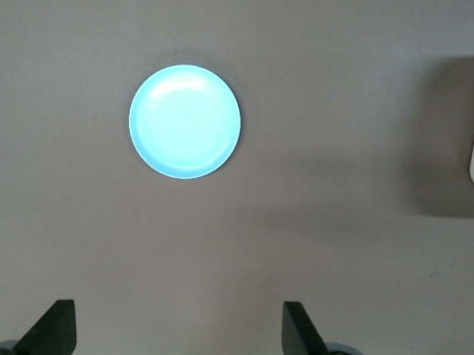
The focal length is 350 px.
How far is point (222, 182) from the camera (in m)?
0.611
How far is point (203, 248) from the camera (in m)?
0.640
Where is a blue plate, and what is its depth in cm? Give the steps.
Pixel: (184, 113)
Edge pixels: (184, 64), (184, 178)
Apparent span = 178 - 64 = 114 px
Real span: about 18.4 cm
Distance = focal length * real span / apparent span = 350 * 18.4 / 114 = 56.5 cm
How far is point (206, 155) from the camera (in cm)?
59.6
